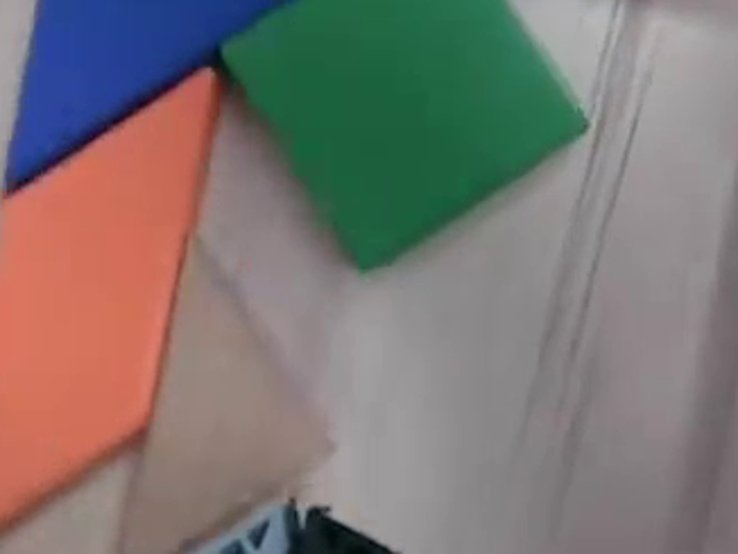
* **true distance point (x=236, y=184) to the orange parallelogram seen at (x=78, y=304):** 3.0 centimeters
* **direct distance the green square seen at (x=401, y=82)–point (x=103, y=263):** 5.2 centimeters
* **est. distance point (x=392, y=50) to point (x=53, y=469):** 8.0 centimeters
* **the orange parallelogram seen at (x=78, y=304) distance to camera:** 15.4 centimeters
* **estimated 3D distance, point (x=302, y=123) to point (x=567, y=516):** 6.9 centimeters
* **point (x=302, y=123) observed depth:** 15.3 centimeters
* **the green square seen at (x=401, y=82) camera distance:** 15.3 centimeters
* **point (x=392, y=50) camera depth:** 15.4 centimeters
